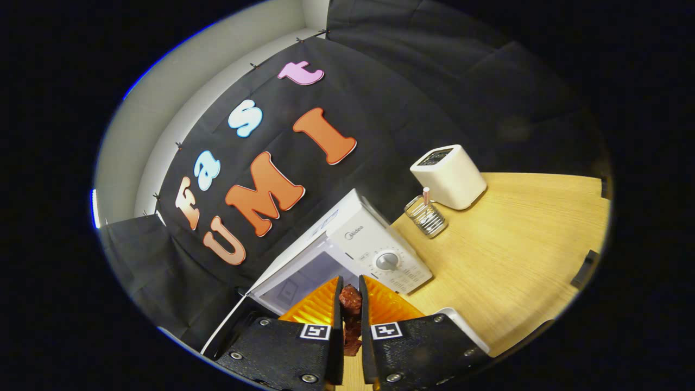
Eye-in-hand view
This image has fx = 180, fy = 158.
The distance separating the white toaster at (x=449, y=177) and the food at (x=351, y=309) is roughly 38.6 centimetres.
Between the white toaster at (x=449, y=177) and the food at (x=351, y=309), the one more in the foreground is the food.
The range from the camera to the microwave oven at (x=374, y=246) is 26.8 centimetres.
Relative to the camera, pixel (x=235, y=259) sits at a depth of 74.8 centimetres.
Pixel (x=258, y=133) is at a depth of 66.9 centimetres.
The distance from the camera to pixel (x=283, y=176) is 69.0 centimetres.
